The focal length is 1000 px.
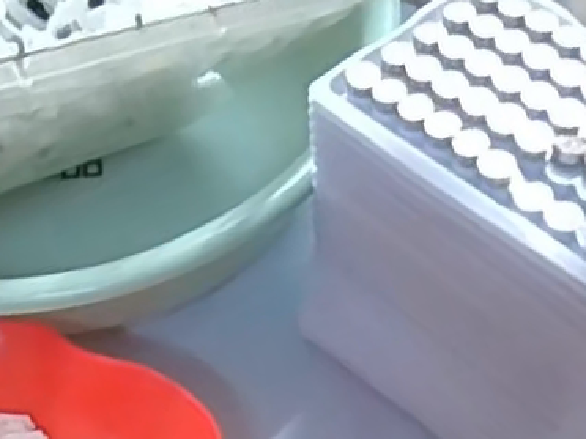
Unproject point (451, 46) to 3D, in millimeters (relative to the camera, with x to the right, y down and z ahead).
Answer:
(54, -59, 356)

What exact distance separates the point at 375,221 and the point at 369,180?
0.02 meters

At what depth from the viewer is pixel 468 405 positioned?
1.251ft

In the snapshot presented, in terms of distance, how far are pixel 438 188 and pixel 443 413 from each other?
0.11 meters

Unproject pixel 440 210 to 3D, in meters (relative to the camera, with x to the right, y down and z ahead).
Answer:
(0.046, -0.003, 0.324)

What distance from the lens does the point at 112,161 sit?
0.51 metres

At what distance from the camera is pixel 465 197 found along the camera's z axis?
0.32 metres

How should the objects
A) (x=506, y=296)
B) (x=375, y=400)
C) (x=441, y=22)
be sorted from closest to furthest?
(x=506, y=296), (x=441, y=22), (x=375, y=400)

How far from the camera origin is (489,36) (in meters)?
0.36

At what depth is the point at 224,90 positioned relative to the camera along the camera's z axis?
1.700 ft

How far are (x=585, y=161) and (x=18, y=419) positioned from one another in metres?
0.23

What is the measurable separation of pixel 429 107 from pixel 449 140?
15 mm

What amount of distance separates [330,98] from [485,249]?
0.07m

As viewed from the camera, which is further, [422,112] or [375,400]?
[375,400]

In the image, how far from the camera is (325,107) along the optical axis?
1.126 feet

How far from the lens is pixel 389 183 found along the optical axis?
13.22 inches

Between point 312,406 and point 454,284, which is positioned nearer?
point 454,284

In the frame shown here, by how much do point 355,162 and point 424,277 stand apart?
0.156ft

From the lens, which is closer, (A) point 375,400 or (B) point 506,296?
(B) point 506,296

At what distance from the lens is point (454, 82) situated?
0.34 metres

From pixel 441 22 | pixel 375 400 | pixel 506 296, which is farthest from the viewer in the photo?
pixel 375 400

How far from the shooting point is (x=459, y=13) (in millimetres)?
369

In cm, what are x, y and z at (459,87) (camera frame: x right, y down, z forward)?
(5.4, -4.3, 34.2)
